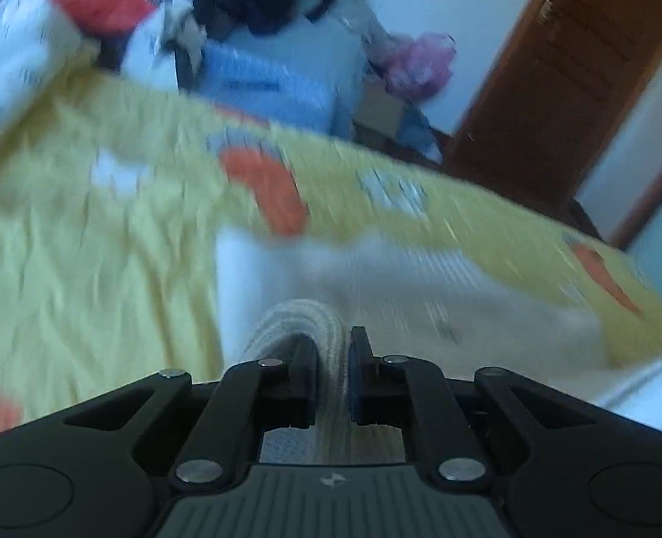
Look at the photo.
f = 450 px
measured depth of the spot at pixel [379, 286]: 398 mm
greater camera distance (the spot at pixel [361, 195], the spot at pixel [114, 178]): The spot at pixel [361, 195]
measured distance the spot at pixel [633, 245] to the spot at pixel [295, 171]: 1357 mm
line length the spot at pixel [114, 178] to the spot at pixel [209, 216]: 96 mm
camera distance the spot at pixel [623, 99] minus the spot at pixel [295, 171]: 1514 mm
the spot at pixel [633, 245] camera range: 1305 mm
depth of the spot at pixel [209, 216]: 386 mm
d(the spot at pixel [379, 286], the spot at pixel [361, 195]): 169 mm
